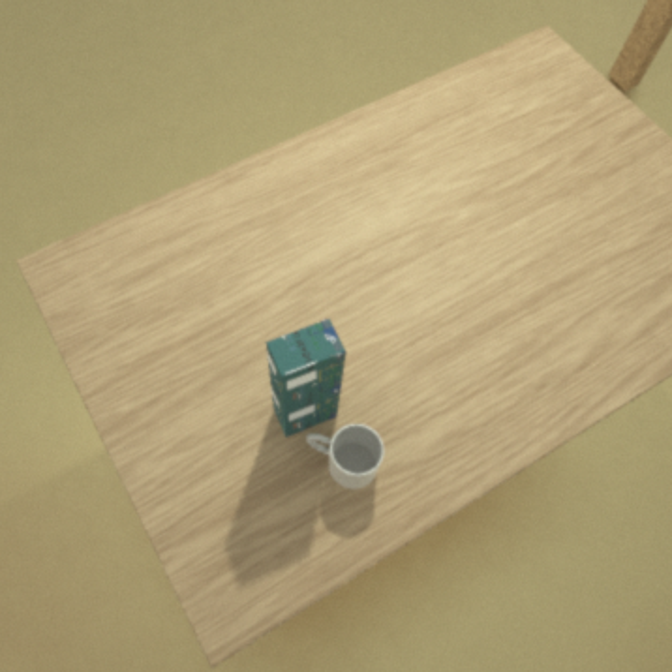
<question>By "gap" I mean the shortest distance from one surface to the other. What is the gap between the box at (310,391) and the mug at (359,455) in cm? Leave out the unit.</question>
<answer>2.6</answer>
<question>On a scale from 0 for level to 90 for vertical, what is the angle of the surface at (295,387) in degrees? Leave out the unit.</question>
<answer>90</answer>
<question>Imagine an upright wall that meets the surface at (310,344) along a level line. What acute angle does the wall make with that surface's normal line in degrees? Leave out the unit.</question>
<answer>0</answer>
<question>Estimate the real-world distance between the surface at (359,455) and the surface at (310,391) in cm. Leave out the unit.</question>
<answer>18.4</answer>
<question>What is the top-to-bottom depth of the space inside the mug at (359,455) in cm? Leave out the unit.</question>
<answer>8.3</answer>
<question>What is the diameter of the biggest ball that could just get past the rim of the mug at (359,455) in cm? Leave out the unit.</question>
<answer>7.5</answer>
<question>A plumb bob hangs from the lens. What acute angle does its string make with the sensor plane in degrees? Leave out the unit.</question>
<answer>62</answer>
